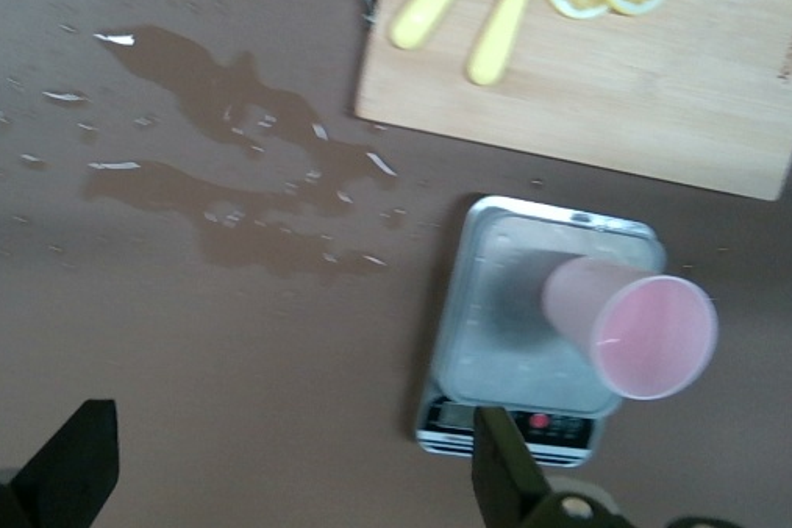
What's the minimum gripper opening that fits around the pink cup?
Approximately 2.7 inches.
